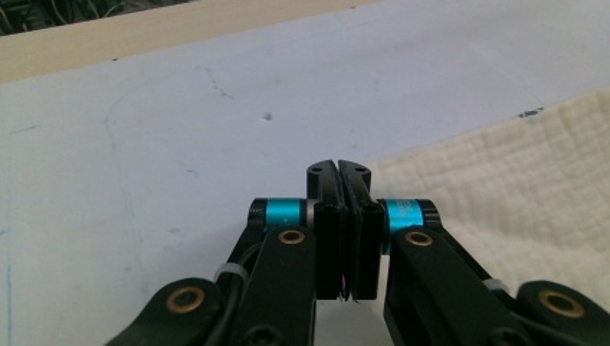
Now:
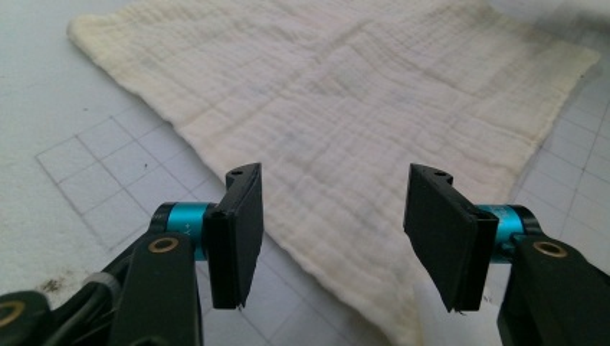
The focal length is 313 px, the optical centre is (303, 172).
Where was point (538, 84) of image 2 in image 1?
out of view
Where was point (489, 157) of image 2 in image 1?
out of view
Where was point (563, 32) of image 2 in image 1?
out of view
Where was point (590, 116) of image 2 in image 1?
out of view
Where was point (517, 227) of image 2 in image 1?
on the gripper
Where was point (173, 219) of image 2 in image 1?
on the gripper
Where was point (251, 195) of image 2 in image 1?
on the gripper
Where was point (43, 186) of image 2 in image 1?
out of view
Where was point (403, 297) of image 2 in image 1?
out of view
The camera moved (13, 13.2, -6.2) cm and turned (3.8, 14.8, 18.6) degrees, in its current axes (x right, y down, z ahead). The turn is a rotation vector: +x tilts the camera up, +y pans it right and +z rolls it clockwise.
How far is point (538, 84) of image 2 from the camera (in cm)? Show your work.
Match in image 1: out of view, so can't triangulate
Depth ≈ 23.3 cm
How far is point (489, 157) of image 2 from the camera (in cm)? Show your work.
Match in image 1: out of view, so can't triangulate
Depth ≈ 17.9 cm
